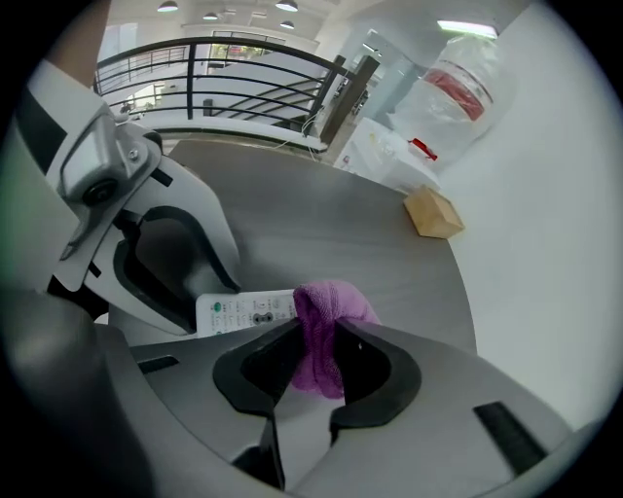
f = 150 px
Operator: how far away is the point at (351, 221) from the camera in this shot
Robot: ~10.2 in
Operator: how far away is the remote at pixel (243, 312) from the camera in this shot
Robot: ~4.7 in
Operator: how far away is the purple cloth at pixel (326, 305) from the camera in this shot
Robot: ~4.1 in
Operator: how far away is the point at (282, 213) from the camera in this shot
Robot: ~8.2 in
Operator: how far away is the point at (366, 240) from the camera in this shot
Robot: ~9.9 in
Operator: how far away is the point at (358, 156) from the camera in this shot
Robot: ~18.3 in
